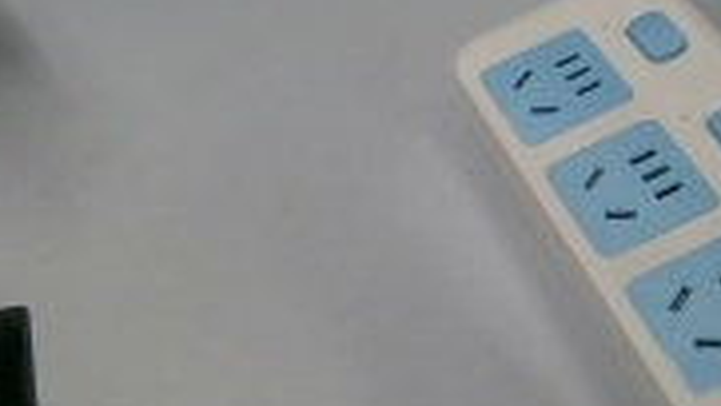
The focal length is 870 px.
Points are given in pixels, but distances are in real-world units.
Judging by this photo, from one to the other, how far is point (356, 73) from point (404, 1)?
0.121 feet

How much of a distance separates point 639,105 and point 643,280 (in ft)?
0.183

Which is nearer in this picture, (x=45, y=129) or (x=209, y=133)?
(x=209, y=133)

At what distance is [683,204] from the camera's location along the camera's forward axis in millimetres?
221

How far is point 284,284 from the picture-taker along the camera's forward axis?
276 mm

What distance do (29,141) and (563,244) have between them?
22.2 centimetres

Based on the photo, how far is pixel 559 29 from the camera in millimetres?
267

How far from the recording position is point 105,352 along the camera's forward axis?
280 millimetres

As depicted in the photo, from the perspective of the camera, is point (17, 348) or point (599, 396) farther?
point (599, 396)

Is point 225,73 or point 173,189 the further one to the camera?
point 225,73

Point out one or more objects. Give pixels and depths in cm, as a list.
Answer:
- white table (276, 288): 27.5 cm
- white power strip (695, 256): 21.3 cm

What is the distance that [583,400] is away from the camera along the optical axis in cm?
22.9

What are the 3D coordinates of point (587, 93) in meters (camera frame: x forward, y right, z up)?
(0.250, 0.065, 0.031)

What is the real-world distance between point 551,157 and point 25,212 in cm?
19.7

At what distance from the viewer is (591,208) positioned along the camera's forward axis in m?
0.228

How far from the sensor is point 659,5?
0.859 feet

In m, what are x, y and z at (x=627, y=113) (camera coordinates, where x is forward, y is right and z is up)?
(0.242, 0.074, 0.025)

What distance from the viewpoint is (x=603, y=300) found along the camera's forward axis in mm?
216
